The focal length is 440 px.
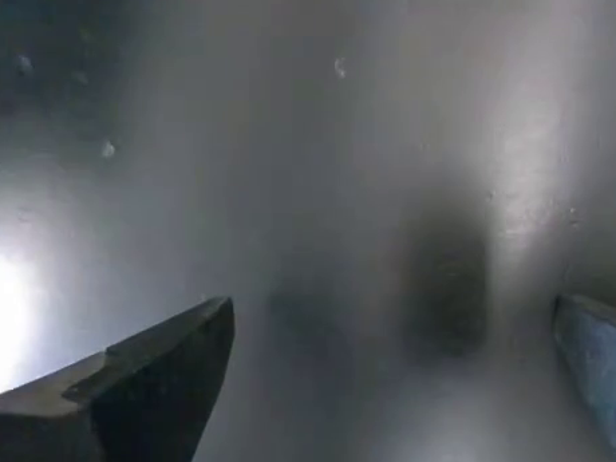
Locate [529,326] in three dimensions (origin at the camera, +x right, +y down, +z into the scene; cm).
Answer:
(6.0, 2.6, 11.1)

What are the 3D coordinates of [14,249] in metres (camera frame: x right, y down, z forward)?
(-0.099, 0.006, 0.159)

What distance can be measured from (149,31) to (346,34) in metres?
0.064

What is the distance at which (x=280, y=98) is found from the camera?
0.132 metres

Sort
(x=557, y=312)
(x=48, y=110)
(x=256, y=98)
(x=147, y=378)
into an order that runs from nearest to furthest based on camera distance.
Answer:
1. (x=147, y=378)
2. (x=557, y=312)
3. (x=256, y=98)
4. (x=48, y=110)

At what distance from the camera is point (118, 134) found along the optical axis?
0.485 ft

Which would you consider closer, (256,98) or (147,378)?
(147,378)

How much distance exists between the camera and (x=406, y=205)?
0.121 meters

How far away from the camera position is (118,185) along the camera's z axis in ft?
0.485

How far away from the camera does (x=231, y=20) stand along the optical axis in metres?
0.136

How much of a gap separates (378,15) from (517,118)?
49 mm

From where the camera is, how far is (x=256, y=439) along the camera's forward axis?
5.26 inches

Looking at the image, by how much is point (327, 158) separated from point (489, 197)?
4.7 cm

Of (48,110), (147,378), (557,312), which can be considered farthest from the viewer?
(48,110)

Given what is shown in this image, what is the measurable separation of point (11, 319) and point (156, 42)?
0.105 metres

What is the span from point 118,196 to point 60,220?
0.023 meters

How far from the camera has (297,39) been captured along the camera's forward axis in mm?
130

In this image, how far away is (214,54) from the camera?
13.8 centimetres

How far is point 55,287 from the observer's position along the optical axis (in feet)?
0.507

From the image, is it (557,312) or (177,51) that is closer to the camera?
(557,312)

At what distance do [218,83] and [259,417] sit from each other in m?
0.103

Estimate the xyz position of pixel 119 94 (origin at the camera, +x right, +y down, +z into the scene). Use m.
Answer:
(-0.060, -0.044, 0.148)

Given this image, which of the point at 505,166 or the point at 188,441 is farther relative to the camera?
the point at 505,166
